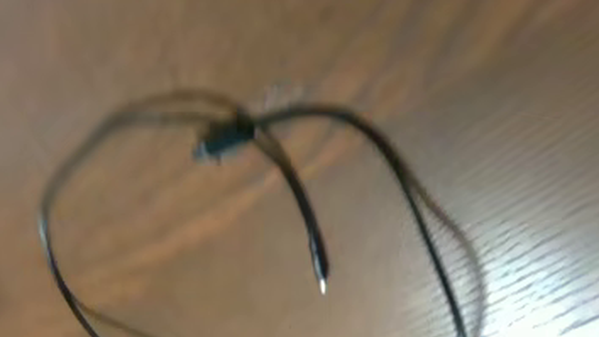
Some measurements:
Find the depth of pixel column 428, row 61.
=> 274 mm
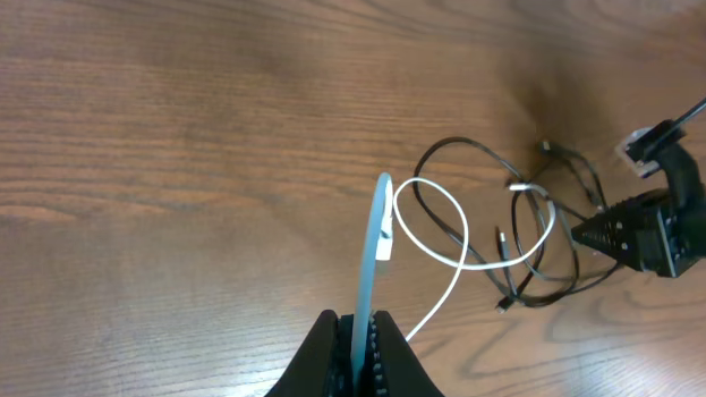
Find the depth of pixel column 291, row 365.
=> 67 mm
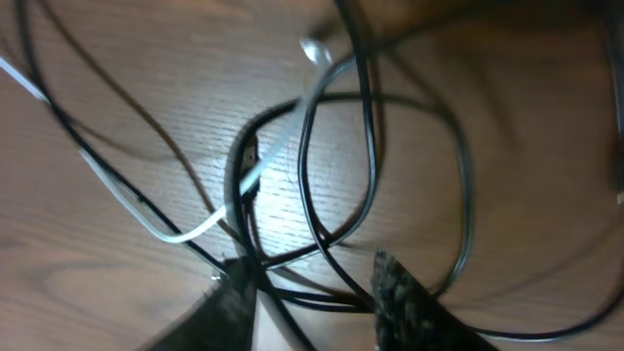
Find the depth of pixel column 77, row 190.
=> 207 mm
